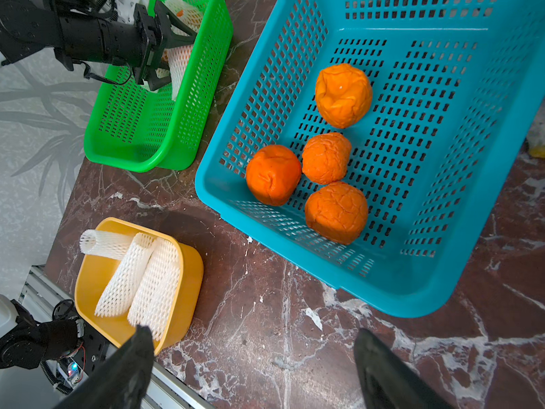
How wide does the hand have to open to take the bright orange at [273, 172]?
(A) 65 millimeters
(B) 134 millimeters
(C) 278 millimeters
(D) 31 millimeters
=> (A)
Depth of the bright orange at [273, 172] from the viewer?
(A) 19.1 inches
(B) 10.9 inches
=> (B)
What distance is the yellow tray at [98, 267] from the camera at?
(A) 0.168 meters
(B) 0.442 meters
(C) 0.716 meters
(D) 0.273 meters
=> (B)
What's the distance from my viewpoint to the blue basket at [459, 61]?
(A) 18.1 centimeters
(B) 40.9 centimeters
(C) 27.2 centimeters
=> (C)
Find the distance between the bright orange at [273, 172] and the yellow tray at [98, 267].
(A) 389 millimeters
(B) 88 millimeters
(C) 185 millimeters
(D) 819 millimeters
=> (A)
